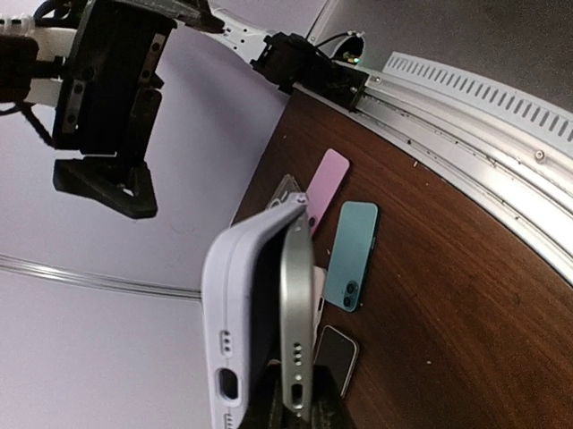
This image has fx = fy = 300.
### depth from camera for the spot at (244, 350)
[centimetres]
The spot at (244, 350) sits about 6.5 centimetres away.

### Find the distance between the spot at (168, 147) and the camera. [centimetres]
67.5 centimetres, roughly.

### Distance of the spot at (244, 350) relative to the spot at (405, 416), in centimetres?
About 31.4 centimetres, straight-line.

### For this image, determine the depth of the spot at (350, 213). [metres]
Its depth is about 0.414 metres.

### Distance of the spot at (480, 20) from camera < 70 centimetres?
yep

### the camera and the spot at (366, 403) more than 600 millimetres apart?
nope

